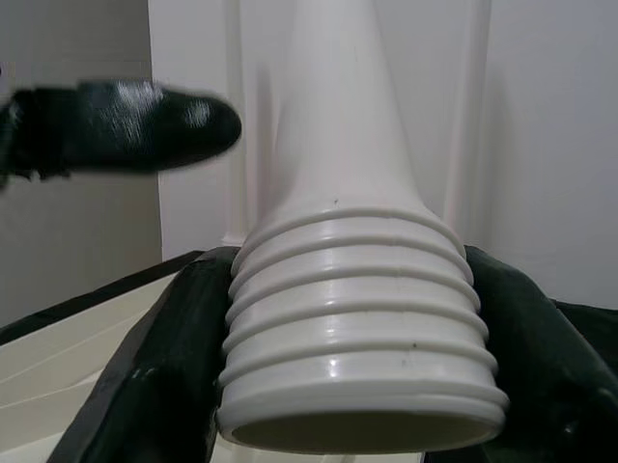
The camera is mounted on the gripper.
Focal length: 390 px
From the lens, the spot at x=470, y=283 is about 0.070 meters away.
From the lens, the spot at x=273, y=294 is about 0.062 meters away.
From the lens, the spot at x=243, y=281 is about 0.068 meters away.
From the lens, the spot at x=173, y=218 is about 0.765 meters away.
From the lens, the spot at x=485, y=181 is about 0.527 meters away.
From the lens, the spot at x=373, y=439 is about 0.070 meters away.
